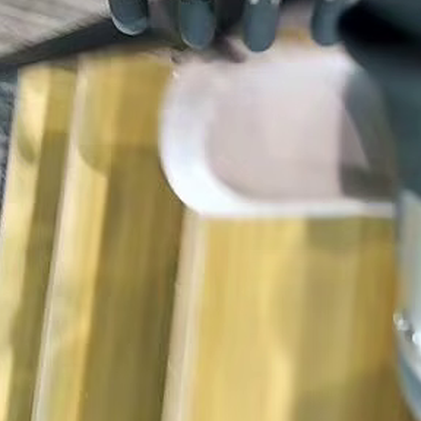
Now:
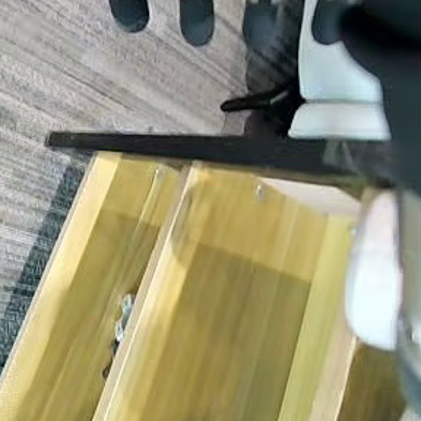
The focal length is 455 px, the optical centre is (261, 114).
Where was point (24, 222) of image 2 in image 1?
out of view
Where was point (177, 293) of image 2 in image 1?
[103, 202]
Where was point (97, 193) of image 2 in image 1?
[36, 117]
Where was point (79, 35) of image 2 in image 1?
out of view
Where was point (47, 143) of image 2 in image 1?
out of view
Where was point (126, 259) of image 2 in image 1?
hidden
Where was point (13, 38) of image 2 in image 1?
out of view
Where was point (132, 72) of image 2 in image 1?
out of view
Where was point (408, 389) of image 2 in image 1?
on the gripper
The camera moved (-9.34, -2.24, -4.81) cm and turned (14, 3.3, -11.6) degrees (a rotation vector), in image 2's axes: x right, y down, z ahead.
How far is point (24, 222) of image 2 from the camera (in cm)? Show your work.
Same point in image 1: out of view, so can't triangulate
Depth by eye ≈ 55.8 cm
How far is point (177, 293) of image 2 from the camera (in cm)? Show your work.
Same point in image 1: (103, 202)
Lens distortion: small
Corrected for the turn = (103, 202) rotated by (-14, -3.3, 11.6) degrees = (32, 287)
Parallax in x = 32 - 177 = -145 px
Pixels from centre = 32 - 261 = -229 px
Depth = (focal length * move right - pixels from centre * move ahead) / parallax = (455 * (-9.34) - (-229) * (-4.81)) / (-145) = (-4249.7 - 1101.49) / (-145) = -5351.19 / (-145) = 36.9 cm
